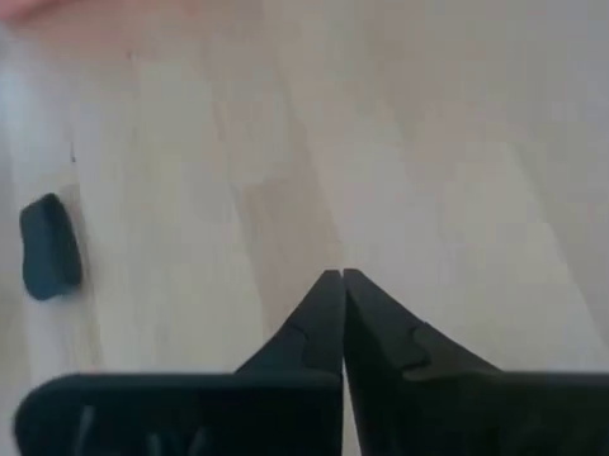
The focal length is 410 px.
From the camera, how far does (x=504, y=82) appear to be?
0.205m

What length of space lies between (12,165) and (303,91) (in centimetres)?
19.6

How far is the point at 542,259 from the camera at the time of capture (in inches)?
7.31

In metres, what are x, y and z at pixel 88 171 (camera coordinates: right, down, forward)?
(-0.132, -0.034, 0.249)

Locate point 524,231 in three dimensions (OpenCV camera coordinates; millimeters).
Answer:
(101, 2, 190)

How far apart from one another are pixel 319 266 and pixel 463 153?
90 mm

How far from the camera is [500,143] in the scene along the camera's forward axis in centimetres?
20.0

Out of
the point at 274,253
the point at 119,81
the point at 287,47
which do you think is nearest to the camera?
the point at 274,253

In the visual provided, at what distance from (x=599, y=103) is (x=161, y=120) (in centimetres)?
23.0

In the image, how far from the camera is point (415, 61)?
21.8 cm

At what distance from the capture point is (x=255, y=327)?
0.680ft

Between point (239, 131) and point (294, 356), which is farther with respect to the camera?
point (239, 131)

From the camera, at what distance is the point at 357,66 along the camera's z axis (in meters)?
0.225

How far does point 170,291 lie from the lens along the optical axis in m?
0.221

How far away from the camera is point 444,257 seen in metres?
0.195

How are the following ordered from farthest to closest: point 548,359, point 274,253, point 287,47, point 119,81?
point 119,81 → point 287,47 → point 274,253 → point 548,359

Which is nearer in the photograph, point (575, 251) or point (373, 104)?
point (575, 251)

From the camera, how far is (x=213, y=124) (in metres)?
0.237

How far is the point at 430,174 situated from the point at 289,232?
0.250ft

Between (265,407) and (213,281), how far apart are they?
18.9 cm

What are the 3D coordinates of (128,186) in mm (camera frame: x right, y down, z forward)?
(-103, -24, 241)

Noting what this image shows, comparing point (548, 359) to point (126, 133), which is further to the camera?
point (126, 133)

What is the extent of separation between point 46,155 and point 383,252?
0.219m
